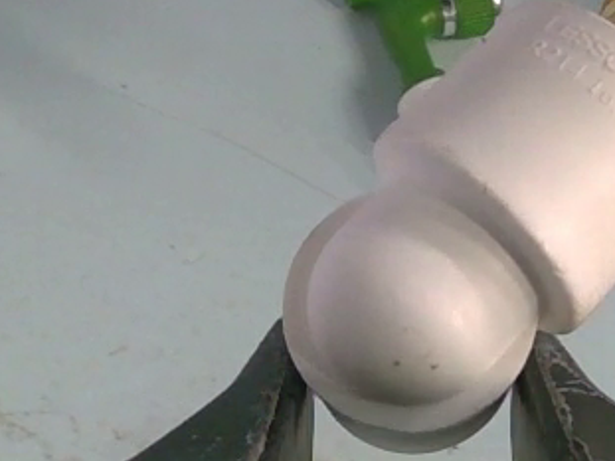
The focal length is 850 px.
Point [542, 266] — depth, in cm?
About 10.0 centimeters.
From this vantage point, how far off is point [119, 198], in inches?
About 16.7 inches.
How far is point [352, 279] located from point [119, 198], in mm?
About 335 millimeters.
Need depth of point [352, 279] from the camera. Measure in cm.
About 10.2 centimeters.
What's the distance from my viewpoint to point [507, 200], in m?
About 0.098 meters.
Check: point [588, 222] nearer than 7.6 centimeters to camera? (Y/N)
N.
